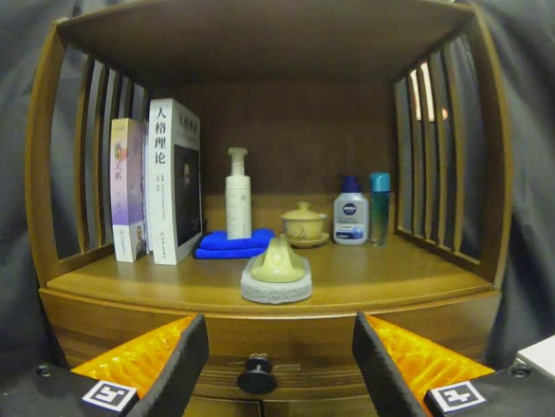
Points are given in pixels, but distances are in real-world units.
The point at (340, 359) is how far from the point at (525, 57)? Approximately 136.9 cm.
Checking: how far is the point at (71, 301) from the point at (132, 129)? Approximately 29.3 cm.
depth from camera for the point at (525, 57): Approximately 79.2 cm.
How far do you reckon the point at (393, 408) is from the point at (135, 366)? Approximately 9.4 cm.
